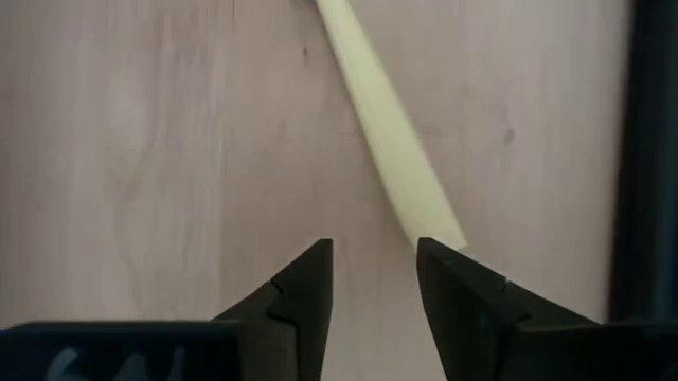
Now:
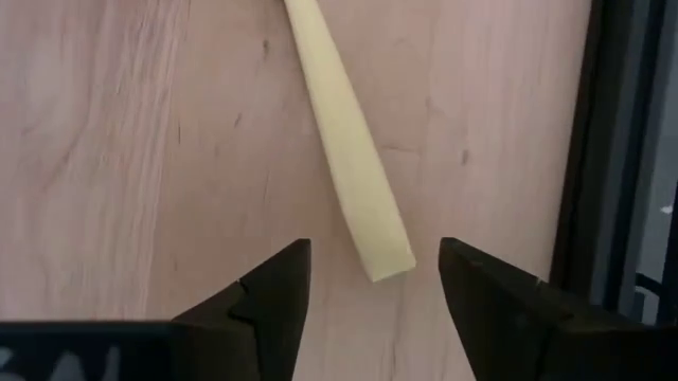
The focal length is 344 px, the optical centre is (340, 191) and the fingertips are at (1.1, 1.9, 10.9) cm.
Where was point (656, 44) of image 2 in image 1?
out of view
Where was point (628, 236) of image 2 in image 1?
out of view
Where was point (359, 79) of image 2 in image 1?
[396, 73]
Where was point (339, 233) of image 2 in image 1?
[388, 227]
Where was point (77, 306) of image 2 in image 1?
[162, 304]
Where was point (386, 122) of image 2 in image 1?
[425, 111]
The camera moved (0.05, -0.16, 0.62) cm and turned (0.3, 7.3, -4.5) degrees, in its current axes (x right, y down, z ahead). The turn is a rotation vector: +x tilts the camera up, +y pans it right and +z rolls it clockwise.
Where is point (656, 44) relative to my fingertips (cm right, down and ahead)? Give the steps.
In image 1: out of view, so can't triangulate
Depth by eye ≈ 13.4 cm
Right of the camera = (x − centre x) × depth / focal length = (656 − 340) × 13.4 / 344 = 12.3 cm
Down from the camera = (y − centre y) × depth / focal length = (44 − 191) × 13.4 / 344 = -5.7 cm
From the fingertips = (right, down, depth) − fingertips = (12.3, -5.7, 13.4) − (1.1, 1.9, 10.9) = (11.2, -7.6, 2.5) cm
Would the fingertips close on that exact spot? no
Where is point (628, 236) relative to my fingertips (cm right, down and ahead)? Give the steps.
In image 1: out of view, so can't triangulate
Depth by eye ≈ 13.3 cm
Right of the camera ≈ 11.3 cm
Down from the camera ≈ 1.8 cm
From the fingertips = (right, down, depth) − fingertips = (11.3, 1.8, 13.3) − (1.1, 1.9, 10.9) = (10.2, -0.1, 2.4) cm
Would the fingertips close on that exact spot? no
